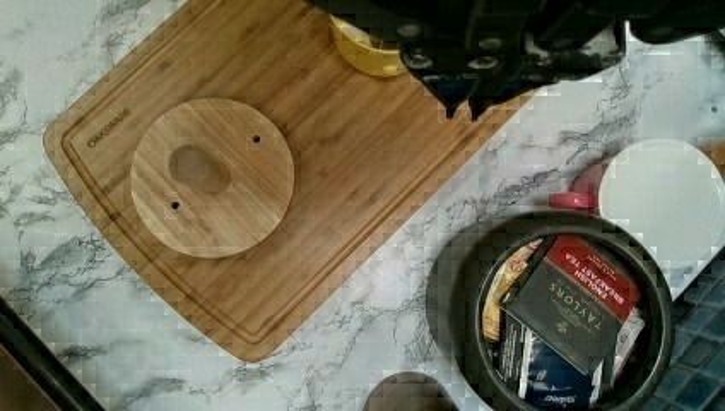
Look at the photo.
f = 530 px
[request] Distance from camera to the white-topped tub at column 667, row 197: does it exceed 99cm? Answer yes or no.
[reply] no
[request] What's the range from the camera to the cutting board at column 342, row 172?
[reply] 49.9cm
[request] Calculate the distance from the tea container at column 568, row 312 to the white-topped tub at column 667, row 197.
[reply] 15.1cm
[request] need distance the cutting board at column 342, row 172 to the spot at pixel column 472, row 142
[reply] 12.8cm
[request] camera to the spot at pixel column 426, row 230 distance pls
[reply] 51.6cm
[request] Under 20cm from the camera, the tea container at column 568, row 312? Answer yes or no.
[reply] no
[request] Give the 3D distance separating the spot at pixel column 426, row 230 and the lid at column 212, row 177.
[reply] 20.9cm
